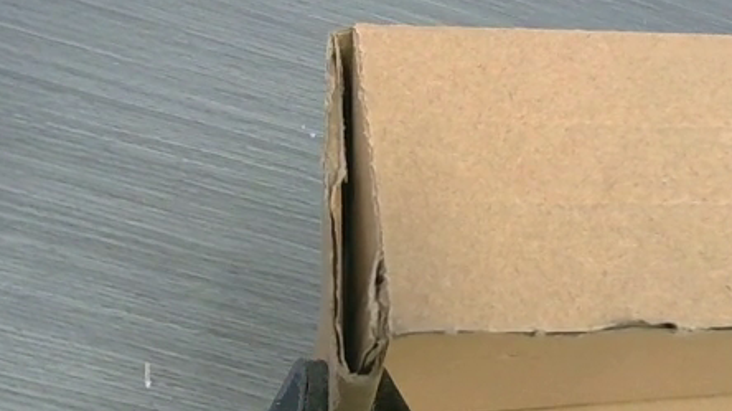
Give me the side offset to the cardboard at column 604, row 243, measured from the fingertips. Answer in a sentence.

The TCP must translate sideways to align with the cardboard at column 604, row 243, by 5.0 cm right.

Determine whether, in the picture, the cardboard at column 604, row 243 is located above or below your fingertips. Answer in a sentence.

The cardboard at column 604, row 243 appears above the fingertips in the picture.

